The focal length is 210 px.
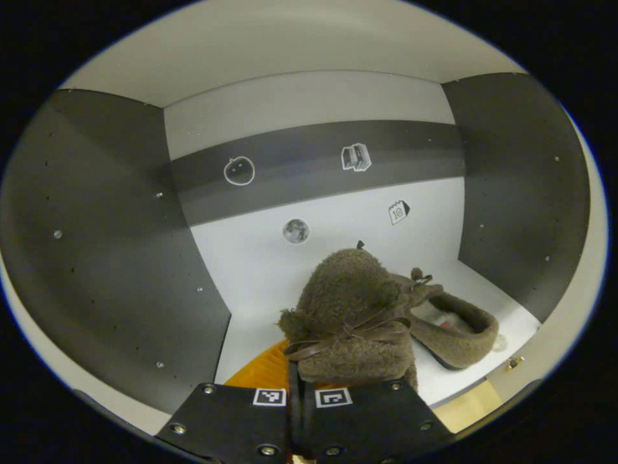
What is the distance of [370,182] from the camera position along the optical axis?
31.0 centimetres

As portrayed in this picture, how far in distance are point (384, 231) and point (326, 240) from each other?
10.6 cm

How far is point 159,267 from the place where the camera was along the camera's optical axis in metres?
0.192

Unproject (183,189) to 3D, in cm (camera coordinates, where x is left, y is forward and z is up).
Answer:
(19.5, 27.2, 7.6)

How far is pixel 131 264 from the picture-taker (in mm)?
144

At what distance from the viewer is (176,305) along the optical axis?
20.2 centimetres

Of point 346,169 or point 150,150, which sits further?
point 346,169

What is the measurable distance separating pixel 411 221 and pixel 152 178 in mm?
422

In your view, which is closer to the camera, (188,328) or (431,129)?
(188,328)

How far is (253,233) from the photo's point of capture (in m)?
0.318

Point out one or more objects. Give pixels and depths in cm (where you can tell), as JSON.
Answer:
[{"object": "white shelf", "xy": [244, 323], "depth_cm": 34.2}, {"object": "back panel", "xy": [334, 212], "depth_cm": 32.2}, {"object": "bow", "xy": [348, 334]}]

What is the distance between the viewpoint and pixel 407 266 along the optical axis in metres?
0.378

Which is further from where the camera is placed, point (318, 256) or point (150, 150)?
point (318, 256)

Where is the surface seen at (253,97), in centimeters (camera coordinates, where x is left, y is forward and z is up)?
(8.0, 24.0, 23.2)

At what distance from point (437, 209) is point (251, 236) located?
0.348m

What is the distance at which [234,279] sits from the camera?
1.120ft

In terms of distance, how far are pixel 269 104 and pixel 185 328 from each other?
373 mm

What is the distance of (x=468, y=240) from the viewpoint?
341 mm
